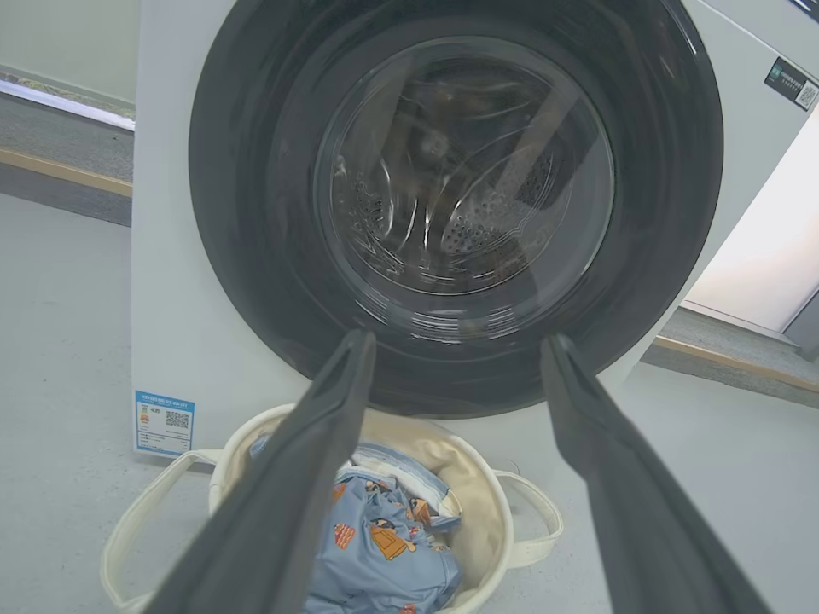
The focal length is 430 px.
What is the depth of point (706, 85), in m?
0.353
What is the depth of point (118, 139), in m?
1.085
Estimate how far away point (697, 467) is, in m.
1.060
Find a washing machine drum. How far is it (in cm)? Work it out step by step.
Location: (457, 150)
Edges: (194, 208), (713, 208)
Apparent span = 713 - 194 = 519 px
Physical span ≈ 48.1 cm
Depth = focal length * physical span / apparent span = 430 * 48.1 / 519 = 39.9 cm
